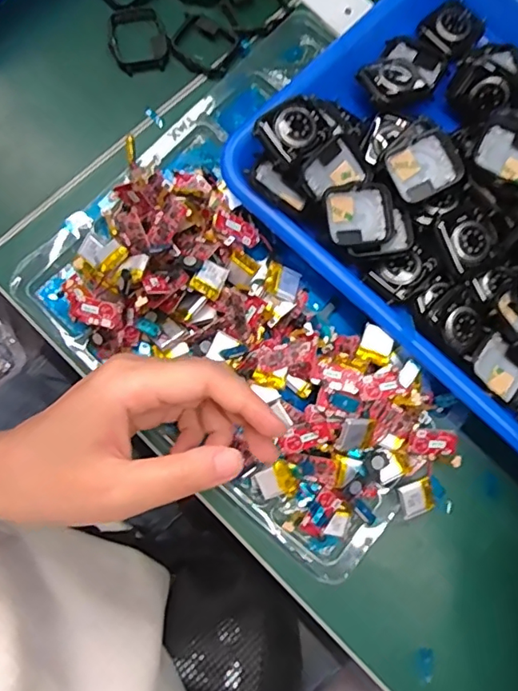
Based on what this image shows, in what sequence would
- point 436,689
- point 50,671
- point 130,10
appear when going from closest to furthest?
point 50,671
point 436,689
point 130,10

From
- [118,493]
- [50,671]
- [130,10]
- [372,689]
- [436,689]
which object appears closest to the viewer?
[118,493]

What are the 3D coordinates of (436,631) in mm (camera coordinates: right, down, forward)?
(102, 163, 311)

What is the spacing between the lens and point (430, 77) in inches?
13.48

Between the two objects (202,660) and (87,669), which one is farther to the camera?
(202,660)

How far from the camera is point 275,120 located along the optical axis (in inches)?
11.79

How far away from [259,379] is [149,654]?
0.167 metres

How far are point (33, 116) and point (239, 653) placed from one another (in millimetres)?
399

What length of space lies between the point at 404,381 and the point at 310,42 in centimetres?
24.9

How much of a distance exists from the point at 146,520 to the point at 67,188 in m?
0.294

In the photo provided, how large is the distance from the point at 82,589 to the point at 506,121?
380 millimetres

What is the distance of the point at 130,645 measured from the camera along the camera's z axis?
12.19 inches

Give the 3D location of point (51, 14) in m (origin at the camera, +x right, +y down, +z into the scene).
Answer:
(-0.146, -0.233, 0.361)

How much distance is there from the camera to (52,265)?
1.059ft

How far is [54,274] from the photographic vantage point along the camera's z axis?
0.326 metres

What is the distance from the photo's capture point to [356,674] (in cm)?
61.7

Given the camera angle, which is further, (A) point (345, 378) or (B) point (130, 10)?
(B) point (130, 10)

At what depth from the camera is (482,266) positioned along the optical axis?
0.316 m

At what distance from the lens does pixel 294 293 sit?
1.040ft

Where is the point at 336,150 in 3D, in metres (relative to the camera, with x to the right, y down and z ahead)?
(0.046, -0.117, 0.309)

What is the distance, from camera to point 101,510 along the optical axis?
222mm

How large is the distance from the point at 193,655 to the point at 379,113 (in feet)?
1.278
